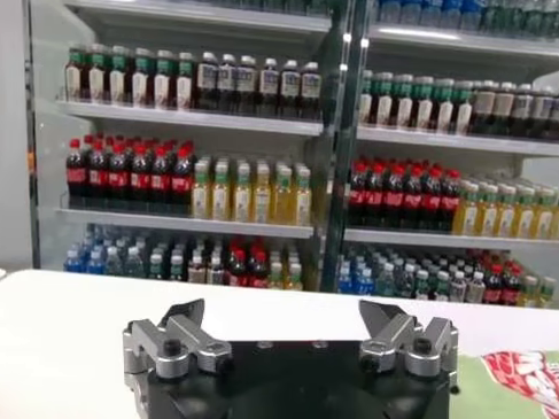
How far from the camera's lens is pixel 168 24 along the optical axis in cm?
139.2

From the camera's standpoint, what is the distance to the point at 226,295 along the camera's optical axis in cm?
59.3

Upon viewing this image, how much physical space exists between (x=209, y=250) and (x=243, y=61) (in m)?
0.712

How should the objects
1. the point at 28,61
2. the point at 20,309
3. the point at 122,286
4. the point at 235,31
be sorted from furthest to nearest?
the point at 235,31 > the point at 28,61 > the point at 122,286 > the point at 20,309

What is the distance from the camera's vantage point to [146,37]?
1502 millimetres

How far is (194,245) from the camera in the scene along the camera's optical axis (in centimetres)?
151.4

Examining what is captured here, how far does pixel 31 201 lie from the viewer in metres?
1.178

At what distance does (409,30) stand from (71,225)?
145.3cm

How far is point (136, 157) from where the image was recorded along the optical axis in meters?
1.289

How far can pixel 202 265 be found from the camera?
4.437 feet

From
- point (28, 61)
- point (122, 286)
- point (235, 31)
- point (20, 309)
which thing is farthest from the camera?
point (235, 31)

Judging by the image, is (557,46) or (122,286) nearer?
(122,286)

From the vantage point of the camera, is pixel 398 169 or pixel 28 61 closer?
pixel 28 61

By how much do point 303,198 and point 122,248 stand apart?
0.679 m

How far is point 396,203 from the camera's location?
54.97 inches

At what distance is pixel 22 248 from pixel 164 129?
1087 mm

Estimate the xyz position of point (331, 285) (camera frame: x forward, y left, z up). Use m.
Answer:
(1.300, -0.175, -0.259)

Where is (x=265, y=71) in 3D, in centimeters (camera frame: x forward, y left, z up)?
(129.3, 4.9, 46.8)

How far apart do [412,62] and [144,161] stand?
3.742 feet

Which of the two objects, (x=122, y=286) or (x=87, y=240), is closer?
(x=122, y=286)

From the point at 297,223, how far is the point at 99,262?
71.8cm

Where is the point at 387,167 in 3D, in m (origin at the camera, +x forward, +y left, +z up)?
(1.449, -0.404, 0.159)

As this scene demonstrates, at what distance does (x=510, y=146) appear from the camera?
1.397 m
